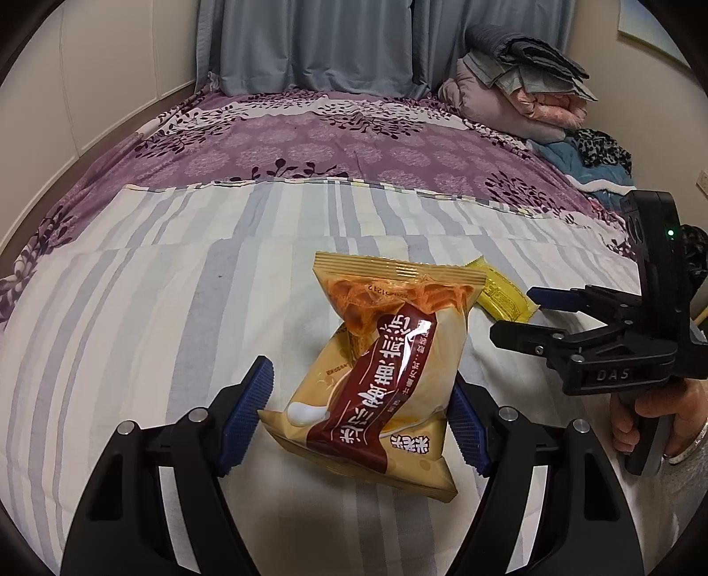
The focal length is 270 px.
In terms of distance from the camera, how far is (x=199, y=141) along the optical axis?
0.549 meters

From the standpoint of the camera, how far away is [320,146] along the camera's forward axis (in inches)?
21.66

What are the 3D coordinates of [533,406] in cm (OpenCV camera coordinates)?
(13.1, 8.4, 15.1)

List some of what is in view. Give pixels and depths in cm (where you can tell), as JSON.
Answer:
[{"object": "striped sheet", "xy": [133, 310], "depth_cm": 17.8}, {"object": "orange-and-tan snack bag", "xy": [381, 377], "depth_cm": 8.4}, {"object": "purple floral bedcover", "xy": [332, 146], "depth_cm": 55.3}, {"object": "blue curtain", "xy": [319, 44]}, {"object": "yellow packet", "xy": [505, 297], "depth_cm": 20.5}]

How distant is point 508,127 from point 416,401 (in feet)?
4.224

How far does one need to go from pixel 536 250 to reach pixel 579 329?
13.5 centimetres

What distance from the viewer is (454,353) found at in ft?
0.301

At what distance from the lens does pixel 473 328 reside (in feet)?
0.648

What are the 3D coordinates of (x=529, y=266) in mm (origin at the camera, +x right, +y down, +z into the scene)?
(207, -28, 266)

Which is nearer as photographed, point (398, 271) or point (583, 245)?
point (398, 271)

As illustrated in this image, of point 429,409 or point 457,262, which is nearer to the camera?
point 429,409

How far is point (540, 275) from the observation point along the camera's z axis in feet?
0.838

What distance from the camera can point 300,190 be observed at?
1.338 ft

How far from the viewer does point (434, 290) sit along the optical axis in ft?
0.347

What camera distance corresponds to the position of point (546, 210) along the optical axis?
0.529 m

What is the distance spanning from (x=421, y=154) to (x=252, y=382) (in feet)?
2.135

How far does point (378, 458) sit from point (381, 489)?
0.226ft

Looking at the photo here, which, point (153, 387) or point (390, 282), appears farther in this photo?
point (153, 387)
